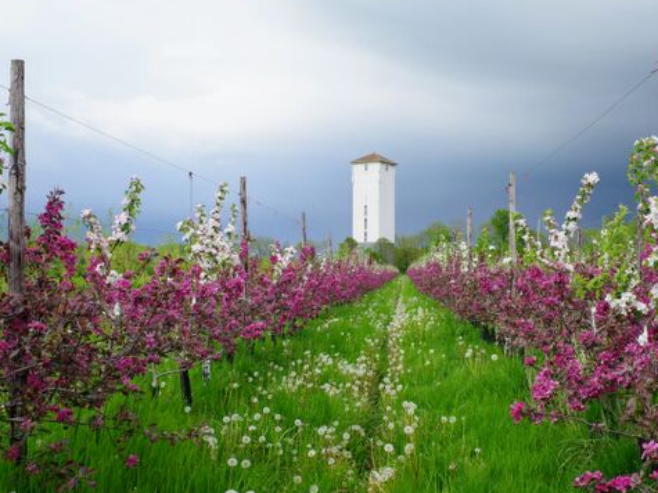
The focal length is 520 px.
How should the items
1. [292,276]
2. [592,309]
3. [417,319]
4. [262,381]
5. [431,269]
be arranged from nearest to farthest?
[592,309] → [262,381] → [292,276] → [417,319] → [431,269]

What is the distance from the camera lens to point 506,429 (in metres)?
4.97

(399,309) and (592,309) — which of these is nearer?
(592,309)

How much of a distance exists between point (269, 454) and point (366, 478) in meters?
0.86

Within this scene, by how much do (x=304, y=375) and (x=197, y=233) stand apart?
2684 millimetres

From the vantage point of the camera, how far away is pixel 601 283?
5171mm

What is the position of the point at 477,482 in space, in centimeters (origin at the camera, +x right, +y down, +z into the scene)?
(114, 182, 388)

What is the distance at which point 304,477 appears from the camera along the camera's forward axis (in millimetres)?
4198

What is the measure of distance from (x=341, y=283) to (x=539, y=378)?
15245mm

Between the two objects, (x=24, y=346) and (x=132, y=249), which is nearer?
(x=24, y=346)

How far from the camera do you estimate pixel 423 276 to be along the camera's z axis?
92.6ft

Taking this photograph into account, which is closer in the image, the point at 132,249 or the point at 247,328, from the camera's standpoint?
the point at 247,328

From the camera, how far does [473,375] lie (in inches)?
271

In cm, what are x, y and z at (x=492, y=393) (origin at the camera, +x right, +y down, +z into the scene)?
(199, 180, 616)

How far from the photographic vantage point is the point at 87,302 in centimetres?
388

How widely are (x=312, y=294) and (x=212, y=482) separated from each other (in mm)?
8379

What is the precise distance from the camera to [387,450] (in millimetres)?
4610

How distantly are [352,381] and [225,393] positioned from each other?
1.86 m

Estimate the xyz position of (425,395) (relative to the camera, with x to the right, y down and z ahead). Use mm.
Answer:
(1204, 1842, 6322)

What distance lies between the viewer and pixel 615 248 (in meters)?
6.13

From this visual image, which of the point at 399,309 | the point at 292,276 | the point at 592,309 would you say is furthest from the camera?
the point at 399,309

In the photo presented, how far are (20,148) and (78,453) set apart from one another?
2.29m

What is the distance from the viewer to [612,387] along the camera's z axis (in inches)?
144
